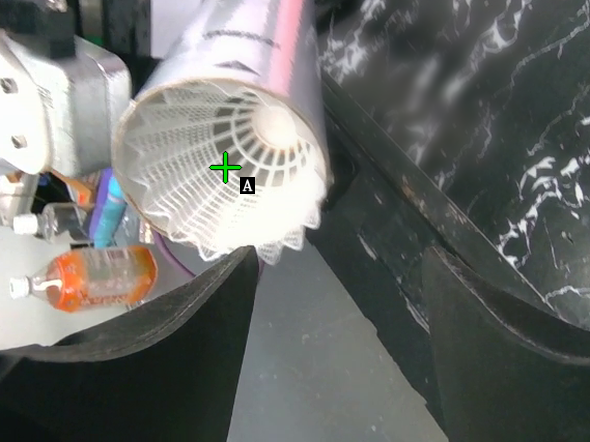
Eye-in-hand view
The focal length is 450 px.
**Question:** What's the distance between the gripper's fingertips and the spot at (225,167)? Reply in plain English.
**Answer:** About 2.0 inches.

